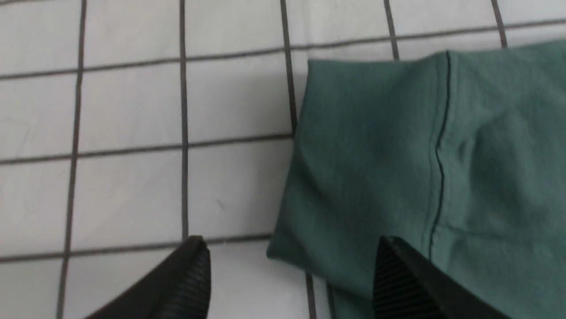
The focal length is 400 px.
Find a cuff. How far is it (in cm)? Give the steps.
Position in the image: (362, 155)
Opposite edges: (340, 288), (391, 61)
Span in pixels = √((391 − 340)² + (288 − 61)²) = 233 px
Physical span ≈ 10.1 cm
Depth = focal length × physical span ÷ span in pixels = 400 × 10.1 ÷ 233 = 17.3 cm
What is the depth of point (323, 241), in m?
0.159
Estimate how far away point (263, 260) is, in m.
0.159
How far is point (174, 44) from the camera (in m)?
0.192
